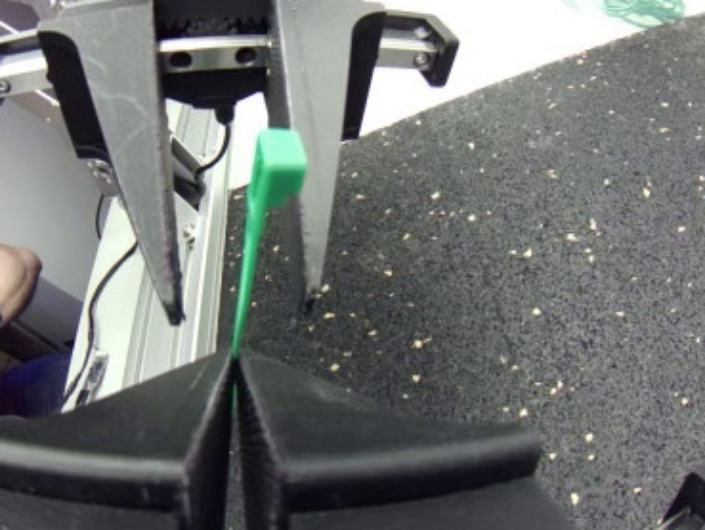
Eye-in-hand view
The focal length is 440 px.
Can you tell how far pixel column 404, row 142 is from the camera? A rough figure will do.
Approximately 36 centimetres.
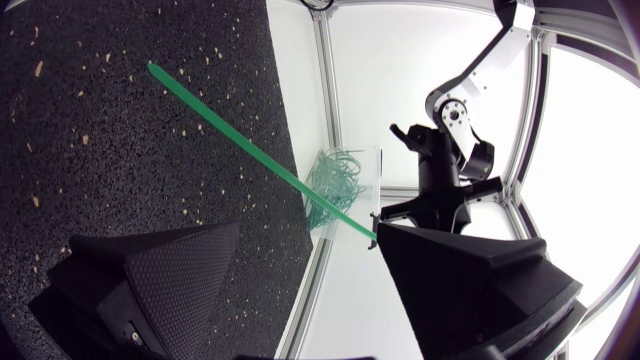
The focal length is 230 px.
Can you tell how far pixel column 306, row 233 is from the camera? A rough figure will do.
Approximately 53 centimetres.
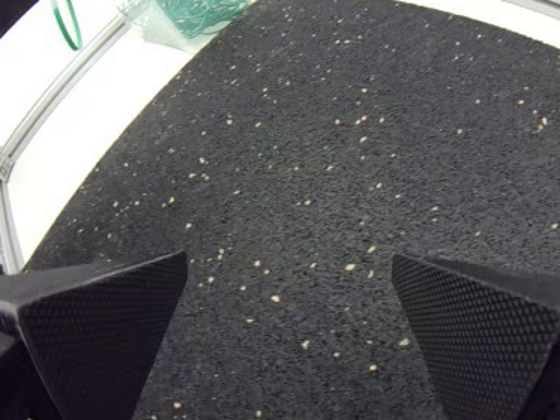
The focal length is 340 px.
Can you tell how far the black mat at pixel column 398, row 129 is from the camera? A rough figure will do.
Approximately 27 centimetres.
